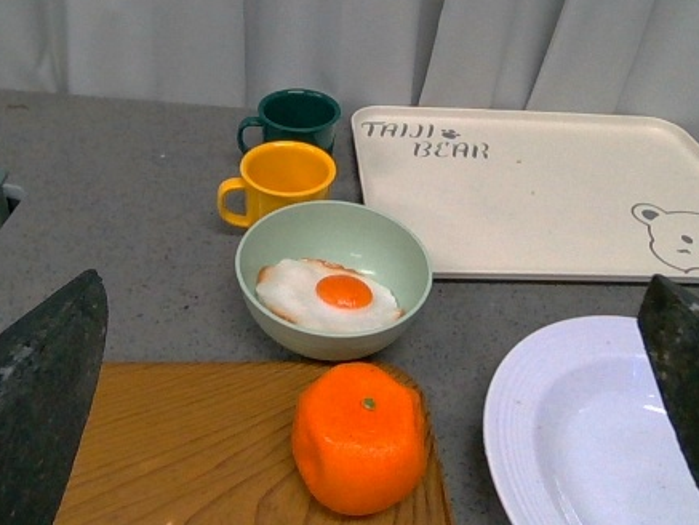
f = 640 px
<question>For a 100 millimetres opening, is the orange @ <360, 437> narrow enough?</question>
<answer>Yes.</answer>
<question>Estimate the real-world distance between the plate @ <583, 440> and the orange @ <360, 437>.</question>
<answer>165 millimetres.</answer>
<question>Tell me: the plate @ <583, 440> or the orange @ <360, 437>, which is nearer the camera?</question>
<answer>The orange.</answer>
